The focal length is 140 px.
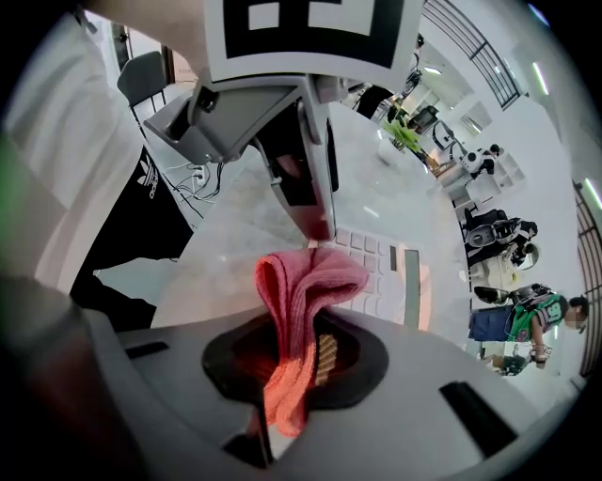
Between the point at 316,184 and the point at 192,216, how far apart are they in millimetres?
1020

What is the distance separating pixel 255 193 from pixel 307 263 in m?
0.100

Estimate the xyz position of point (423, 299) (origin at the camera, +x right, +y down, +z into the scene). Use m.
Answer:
(0.139, 0.073, 0.123)

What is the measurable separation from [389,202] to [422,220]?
0.116 metres

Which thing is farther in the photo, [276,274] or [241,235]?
[241,235]

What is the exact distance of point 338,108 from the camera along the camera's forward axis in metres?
0.326

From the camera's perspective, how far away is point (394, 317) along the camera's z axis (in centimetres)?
12.1

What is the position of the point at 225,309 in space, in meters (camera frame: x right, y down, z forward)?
(-0.064, 0.063, 0.103)

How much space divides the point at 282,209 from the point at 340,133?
0.789ft

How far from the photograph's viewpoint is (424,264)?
0.138 meters

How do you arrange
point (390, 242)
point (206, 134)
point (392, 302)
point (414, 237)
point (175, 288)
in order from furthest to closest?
point (414, 237) → point (390, 242) → point (392, 302) → point (175, 288) → point (206, 134)

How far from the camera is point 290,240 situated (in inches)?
5.65

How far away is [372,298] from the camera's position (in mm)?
125

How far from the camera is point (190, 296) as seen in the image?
97mm

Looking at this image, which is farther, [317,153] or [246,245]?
[246,245]

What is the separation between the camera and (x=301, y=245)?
145mm

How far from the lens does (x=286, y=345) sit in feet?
0.232

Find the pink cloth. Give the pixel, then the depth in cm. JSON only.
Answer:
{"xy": [306, 282], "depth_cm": 8.3}
